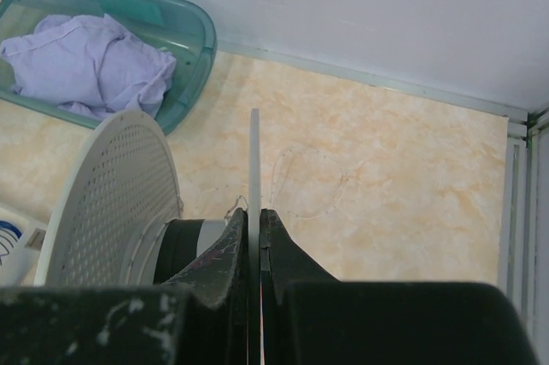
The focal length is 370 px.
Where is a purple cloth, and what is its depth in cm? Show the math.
Pixel: (86, 68)
Edge pixels: (13, 38), (167, 88)
Size in the image = sqrt((167 - 13)^2 + (88 - 38)^2) = 162 px
Physical size: about 25.2 cm
Distance = focal length * physical size / size in the image = 370 * 25.2 / 162 = 57.6 cm
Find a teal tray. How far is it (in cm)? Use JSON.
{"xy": [166, 21], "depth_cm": 62.7}
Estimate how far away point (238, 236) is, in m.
0.107
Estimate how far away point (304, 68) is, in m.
0.647
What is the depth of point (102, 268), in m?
0.150
